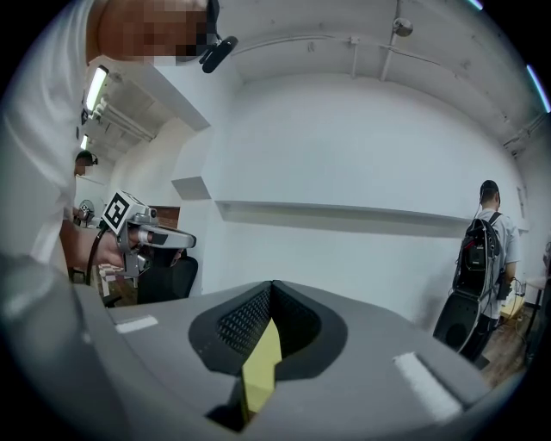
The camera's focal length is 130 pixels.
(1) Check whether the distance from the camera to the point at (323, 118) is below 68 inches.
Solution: yes
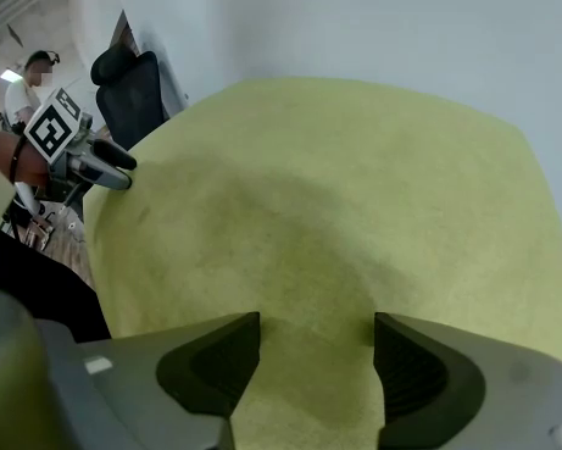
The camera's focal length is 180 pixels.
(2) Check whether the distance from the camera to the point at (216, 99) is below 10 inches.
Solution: no
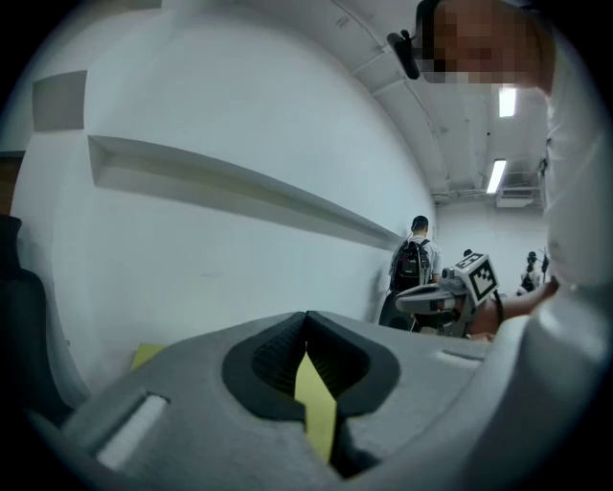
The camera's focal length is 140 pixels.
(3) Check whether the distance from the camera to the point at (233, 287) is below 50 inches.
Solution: yes
